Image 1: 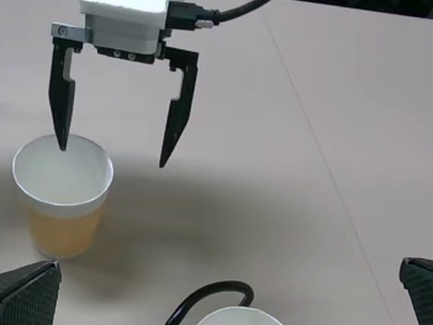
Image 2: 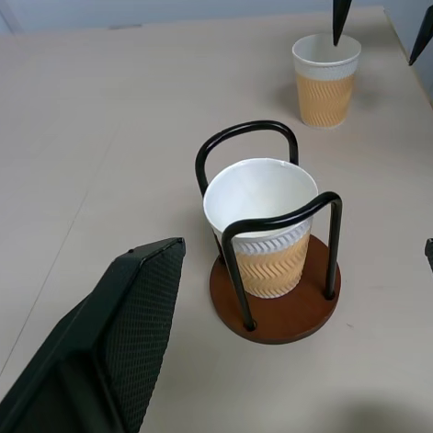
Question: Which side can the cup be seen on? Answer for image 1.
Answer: left

